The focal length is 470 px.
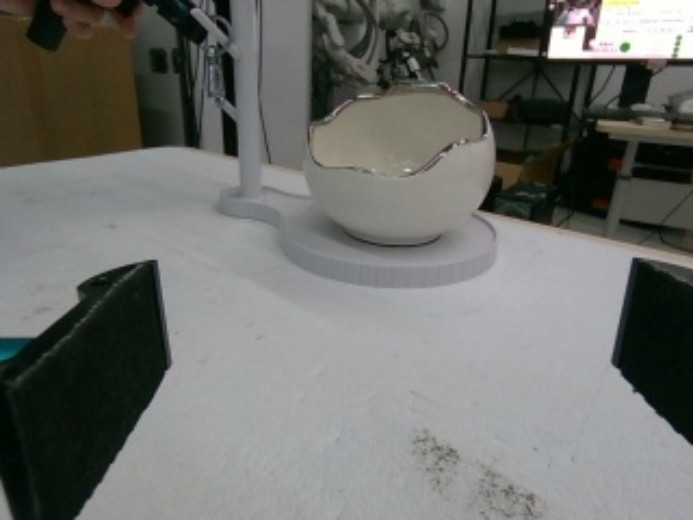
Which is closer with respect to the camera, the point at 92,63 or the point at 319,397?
the point at 319,397

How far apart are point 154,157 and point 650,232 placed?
1.886 meters

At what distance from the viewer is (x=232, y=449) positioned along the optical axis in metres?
0.177

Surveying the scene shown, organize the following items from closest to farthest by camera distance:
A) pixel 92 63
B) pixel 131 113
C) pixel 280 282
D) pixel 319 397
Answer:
1. pixel 319 397
2. pixel 280 282
3. pixel 92 63
4. pixel 131 113

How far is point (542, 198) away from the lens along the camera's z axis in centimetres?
171.0

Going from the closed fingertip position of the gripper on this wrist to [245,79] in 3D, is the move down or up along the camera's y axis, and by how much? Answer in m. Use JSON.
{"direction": "up", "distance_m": 0.162}

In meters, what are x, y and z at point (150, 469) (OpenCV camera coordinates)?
(-0.071, 0.075, 0.167)

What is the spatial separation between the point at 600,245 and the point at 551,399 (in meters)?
0.232

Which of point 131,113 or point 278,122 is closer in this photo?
point 131,113

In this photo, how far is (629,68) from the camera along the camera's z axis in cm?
151.4

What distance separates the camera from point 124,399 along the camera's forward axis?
73 mm

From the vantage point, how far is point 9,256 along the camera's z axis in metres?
0.333

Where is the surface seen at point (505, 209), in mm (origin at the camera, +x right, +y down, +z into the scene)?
(579, -186, 1722)

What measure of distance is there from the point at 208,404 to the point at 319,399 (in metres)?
0.047

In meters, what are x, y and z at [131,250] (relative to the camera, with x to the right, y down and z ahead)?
(-0.163, -0.007, 0.352)

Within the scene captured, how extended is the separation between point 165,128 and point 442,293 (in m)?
2.349

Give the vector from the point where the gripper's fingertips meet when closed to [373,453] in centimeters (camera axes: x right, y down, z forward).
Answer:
(0.3, 6.5, 6.4)

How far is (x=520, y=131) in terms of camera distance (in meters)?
2.885

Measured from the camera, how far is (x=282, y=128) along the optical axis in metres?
2.215

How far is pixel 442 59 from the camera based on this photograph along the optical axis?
2.996 metres

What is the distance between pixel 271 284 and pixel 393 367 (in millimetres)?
111

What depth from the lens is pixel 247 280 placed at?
31.1cm

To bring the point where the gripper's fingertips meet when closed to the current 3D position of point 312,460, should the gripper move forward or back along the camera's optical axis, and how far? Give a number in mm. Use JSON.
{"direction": "forward", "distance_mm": 60}

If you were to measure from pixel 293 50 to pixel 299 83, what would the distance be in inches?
5.65

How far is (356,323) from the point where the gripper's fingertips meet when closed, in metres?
0.152

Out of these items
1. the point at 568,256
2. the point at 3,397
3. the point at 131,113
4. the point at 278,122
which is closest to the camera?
the point at 3,397
